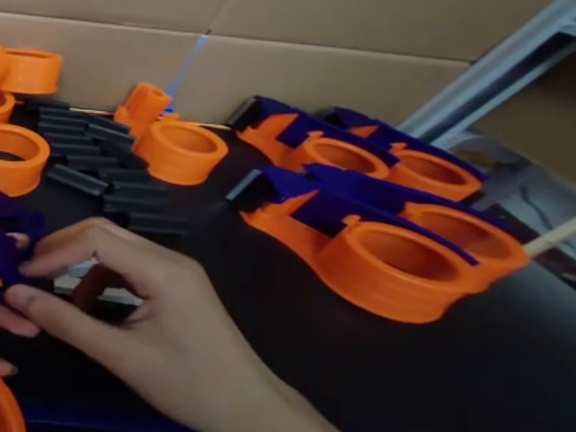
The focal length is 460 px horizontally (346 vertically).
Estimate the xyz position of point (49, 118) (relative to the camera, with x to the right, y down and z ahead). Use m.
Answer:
(-0.190, -0.109, 0.450)

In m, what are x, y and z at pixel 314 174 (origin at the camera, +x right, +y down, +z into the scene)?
(0.031, -0.044, 0.516)

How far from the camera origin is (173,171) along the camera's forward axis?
484 mm

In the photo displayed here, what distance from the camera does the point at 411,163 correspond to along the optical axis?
2.076ft

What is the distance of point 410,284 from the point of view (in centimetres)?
44.8

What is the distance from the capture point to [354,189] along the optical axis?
0.521 meters

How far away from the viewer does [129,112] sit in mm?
530

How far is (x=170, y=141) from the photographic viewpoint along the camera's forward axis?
1.576ft

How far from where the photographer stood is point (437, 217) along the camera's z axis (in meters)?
0.553

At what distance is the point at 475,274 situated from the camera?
1.617ft

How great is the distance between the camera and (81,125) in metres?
0.469
